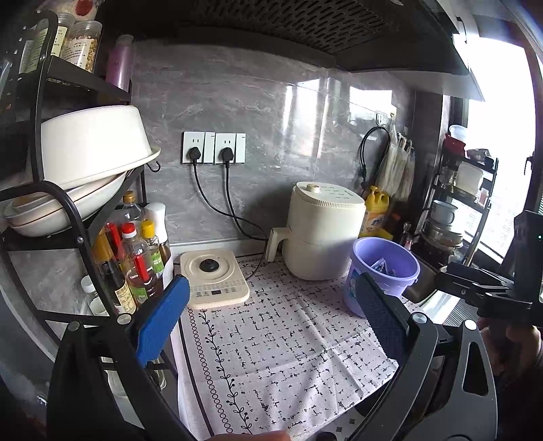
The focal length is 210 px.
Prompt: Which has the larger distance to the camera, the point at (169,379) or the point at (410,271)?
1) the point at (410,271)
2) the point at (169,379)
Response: 1) the point at (410,271)

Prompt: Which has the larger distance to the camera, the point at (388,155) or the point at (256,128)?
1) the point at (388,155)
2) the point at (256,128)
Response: 1) the point at (388,155)

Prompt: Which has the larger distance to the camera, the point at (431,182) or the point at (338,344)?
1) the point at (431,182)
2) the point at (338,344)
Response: 1) the point at (431,182)

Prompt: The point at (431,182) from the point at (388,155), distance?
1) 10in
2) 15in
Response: 1) 10in

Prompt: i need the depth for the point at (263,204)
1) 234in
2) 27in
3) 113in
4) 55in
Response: 2) 27in

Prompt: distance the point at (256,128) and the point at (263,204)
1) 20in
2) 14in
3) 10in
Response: 3) 10in

